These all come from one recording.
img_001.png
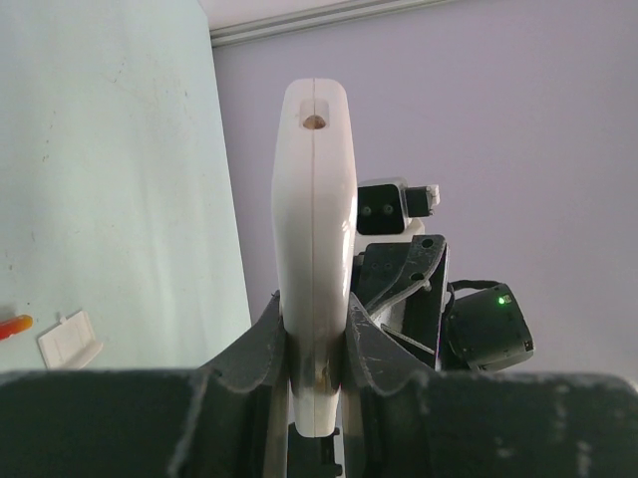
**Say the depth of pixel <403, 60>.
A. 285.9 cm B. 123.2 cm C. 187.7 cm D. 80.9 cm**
D.

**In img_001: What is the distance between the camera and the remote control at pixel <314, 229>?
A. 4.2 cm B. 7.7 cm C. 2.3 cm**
B.

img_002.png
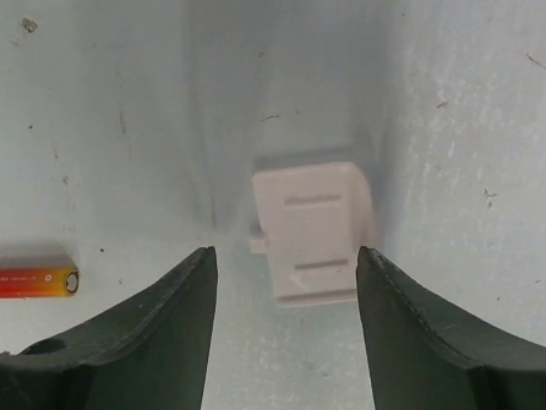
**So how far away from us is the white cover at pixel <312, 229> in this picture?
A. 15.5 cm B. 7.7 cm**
A.

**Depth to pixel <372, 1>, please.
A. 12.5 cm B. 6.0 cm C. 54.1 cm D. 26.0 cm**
A.

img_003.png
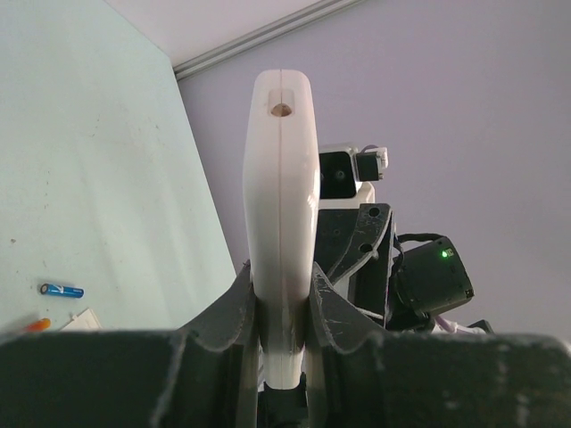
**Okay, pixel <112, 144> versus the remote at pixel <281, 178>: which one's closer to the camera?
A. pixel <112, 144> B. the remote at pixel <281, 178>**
B.

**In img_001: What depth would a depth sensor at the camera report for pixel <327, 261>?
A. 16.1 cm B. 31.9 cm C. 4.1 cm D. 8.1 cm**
D.

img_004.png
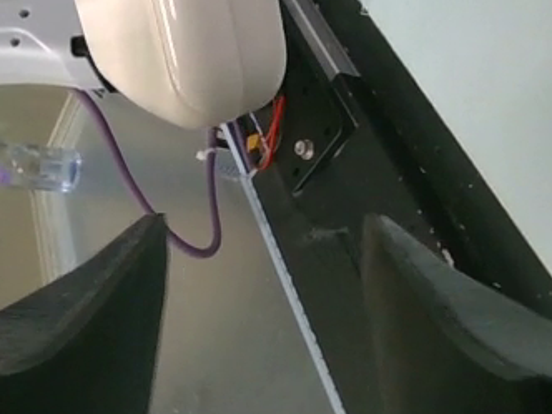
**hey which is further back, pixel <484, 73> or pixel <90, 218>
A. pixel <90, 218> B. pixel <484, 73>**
A.

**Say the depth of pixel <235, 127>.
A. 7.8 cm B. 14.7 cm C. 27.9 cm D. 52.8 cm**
D.

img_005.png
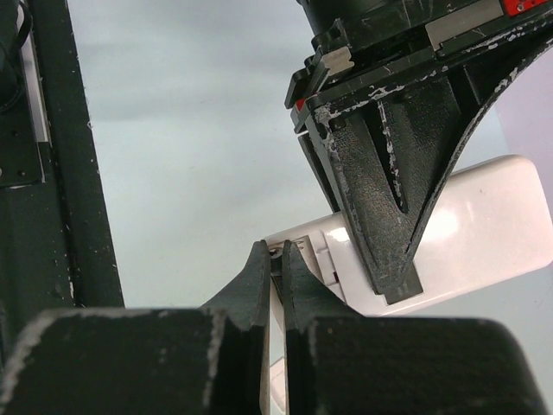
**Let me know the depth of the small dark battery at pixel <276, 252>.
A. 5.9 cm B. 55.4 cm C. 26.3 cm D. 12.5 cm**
D.

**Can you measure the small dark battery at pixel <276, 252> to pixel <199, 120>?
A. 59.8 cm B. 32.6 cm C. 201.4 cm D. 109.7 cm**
B.

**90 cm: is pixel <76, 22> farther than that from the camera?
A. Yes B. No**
B.

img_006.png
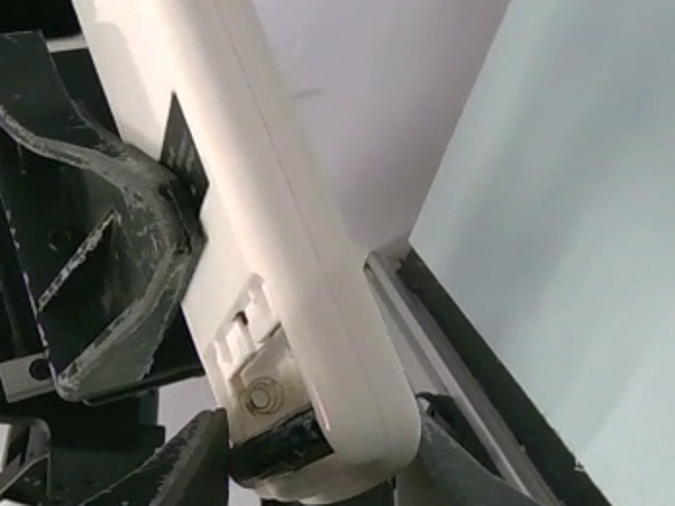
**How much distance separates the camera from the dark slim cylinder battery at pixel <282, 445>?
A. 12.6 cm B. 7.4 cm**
A.

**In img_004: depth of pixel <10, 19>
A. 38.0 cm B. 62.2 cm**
A.

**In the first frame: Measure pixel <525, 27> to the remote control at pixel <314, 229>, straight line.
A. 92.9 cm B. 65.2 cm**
A.

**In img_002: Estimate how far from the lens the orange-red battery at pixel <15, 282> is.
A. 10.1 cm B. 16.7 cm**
B.

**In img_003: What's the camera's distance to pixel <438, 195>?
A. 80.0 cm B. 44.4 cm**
A.

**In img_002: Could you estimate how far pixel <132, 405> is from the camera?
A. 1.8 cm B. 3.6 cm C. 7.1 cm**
C.

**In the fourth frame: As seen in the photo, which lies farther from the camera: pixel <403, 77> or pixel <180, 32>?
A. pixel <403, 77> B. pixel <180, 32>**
A.

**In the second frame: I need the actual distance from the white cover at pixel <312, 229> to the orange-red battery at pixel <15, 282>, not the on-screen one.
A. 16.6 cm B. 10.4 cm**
B.

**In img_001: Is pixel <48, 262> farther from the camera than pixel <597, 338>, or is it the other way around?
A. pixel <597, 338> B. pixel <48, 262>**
A.

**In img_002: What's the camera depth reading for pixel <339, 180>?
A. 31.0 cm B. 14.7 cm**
B.

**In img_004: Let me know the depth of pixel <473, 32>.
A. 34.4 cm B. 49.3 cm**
A.

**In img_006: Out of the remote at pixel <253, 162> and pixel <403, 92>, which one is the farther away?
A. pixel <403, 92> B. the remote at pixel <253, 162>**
A.

